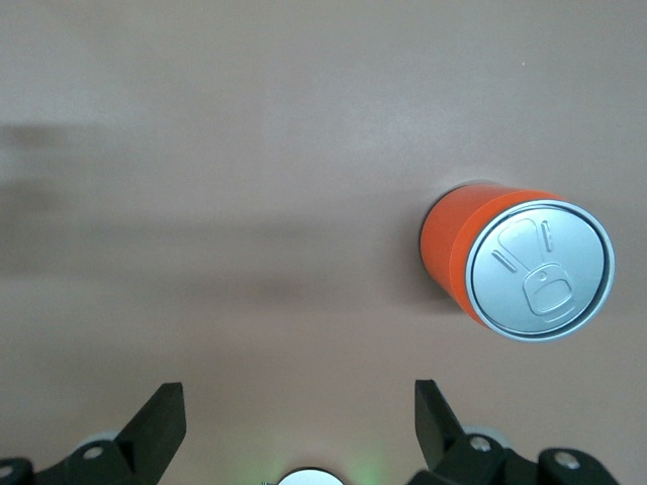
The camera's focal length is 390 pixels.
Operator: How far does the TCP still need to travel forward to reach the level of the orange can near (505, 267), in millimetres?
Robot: 272
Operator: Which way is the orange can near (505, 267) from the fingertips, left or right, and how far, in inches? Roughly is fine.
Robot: 8 right
